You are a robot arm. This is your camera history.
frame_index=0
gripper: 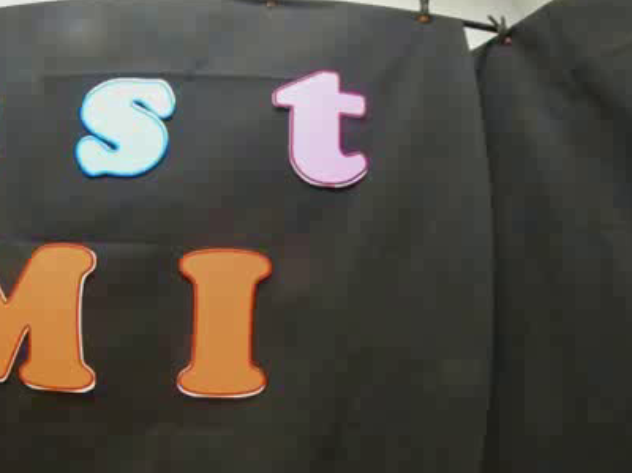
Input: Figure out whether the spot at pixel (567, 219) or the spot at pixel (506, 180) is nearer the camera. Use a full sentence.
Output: Between the spot at pixel (506, 180) and the spot at pixel (567, 219), the one that comes first in depth is the spot at pixel (567, 219).
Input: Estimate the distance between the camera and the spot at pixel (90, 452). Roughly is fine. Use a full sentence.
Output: Looking through the camera, the spot at pixel (90, 452) is about 0.79 m away.
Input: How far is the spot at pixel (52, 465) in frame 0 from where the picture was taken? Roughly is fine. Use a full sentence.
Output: The spot at pixel (52, 465) in frame 0 sits 0.77 m from the camera.
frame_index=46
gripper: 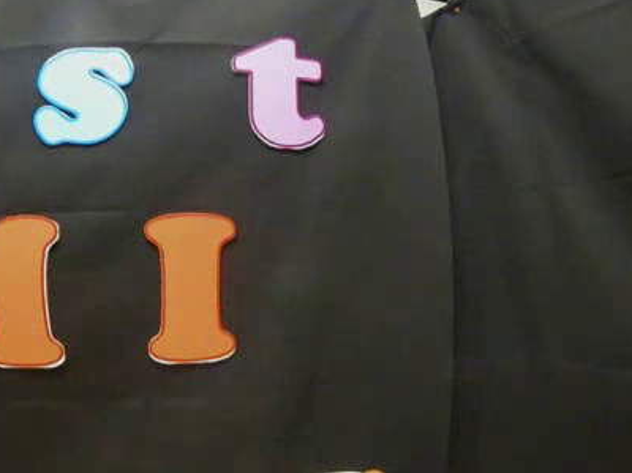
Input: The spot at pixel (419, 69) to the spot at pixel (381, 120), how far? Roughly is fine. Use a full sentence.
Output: The segment joining the spot at pixel (419, 69) and the spot at pixel (381, 120) has a length of 0.20 m.
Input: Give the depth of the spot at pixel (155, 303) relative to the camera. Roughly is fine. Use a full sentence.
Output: The estimated depth of the spot at pixel (155, 303) from the camera is 0.85 m.
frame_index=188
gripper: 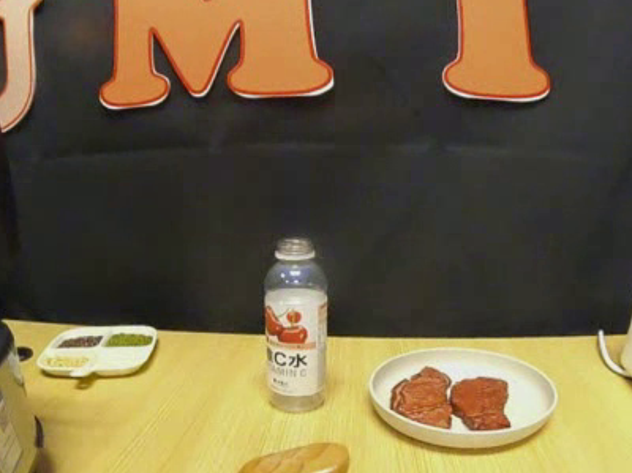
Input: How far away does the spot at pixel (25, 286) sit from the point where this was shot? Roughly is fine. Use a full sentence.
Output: From the viewpoint of this photo, the spot at pixel (25, 286) is 0.81 m away.
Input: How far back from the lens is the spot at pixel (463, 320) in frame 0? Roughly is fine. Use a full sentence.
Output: As far as I can tell, the spot at pixel (463, 320) in frame 0 is 0.96 m from the camera.
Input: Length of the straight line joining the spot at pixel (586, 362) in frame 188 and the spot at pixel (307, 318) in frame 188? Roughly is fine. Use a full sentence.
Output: Measured point to point, the spot at pixel (586, 362) in frame 188 and the spot at pixel (307, 318) in frame 188 are 0.39 m apart.
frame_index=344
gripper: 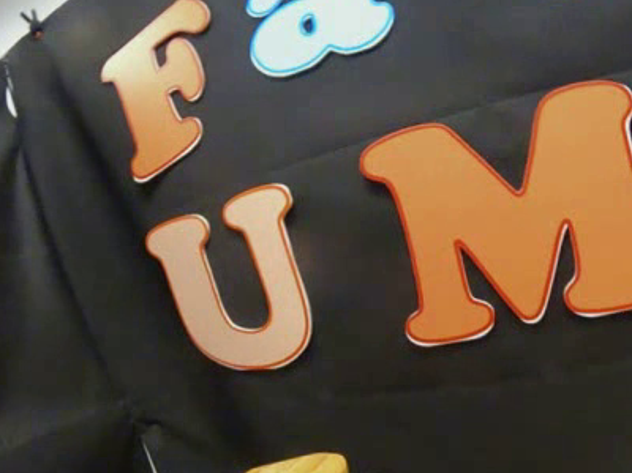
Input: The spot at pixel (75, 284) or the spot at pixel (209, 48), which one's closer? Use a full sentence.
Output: Between the spot at pixel (75, 284) and the spot at pixel (209, 48), the nearer to the camera turns out to be the spot at pixel (209, 48).
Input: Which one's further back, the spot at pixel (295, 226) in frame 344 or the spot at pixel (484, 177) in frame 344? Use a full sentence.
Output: Of the pair the spot at pixel (295, 226) in frame 344 and the spot at pixel (484, 177) in frame 344, the one farther out is the spot at pixel (295, 226) in frame 344.
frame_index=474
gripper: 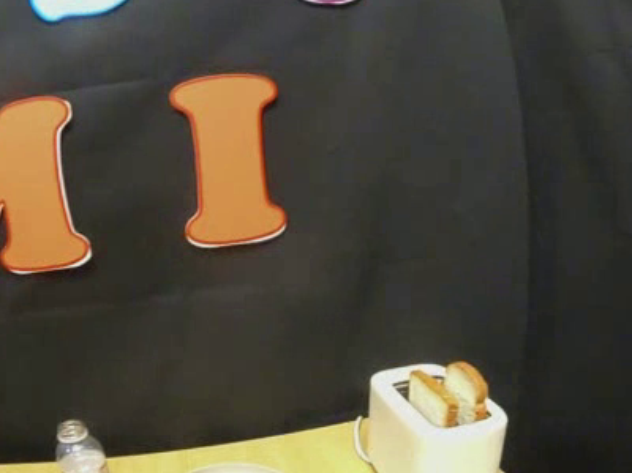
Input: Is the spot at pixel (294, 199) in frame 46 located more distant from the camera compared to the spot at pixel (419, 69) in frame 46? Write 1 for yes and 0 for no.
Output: 0
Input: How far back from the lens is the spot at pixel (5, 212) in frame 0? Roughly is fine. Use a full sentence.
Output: The camera sees the spot at pixel (5, 212) in frame 0 at a depth of 0.85 m.
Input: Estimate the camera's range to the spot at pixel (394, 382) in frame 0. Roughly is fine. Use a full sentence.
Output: The distance from the camera to the spot at pixel (394, 382) in frame 0 comes out to 0.91 m.
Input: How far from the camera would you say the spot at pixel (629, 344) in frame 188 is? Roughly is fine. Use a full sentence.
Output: The depth of the spot at pixel (629, 344) in frame 188 is 0.51 m.
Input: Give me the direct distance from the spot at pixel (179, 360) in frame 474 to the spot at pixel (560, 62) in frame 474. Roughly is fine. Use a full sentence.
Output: distance from the spot at pixel (179, 360) in frame 474 to the spot at pixel (560, 62) in frame 474 is roughly 0.89 m
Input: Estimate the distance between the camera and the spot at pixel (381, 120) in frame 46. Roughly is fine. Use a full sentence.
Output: The range from the camera to the spot at pixel (381, 120) in frame 46 is 1.05 m.
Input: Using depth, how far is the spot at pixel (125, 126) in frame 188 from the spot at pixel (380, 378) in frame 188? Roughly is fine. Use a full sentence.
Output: The spot at pixel (125, 126) in frame 188 and the spot at pixel (380, 378) in frame 188 are 0.56 m apart.
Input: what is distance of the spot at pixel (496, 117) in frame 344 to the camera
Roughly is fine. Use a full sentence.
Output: The spot at pixel (496, 117) in frame 344 appears at a camera distance of 0.60 m.
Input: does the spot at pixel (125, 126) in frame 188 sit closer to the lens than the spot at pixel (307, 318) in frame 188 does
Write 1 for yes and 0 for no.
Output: 0
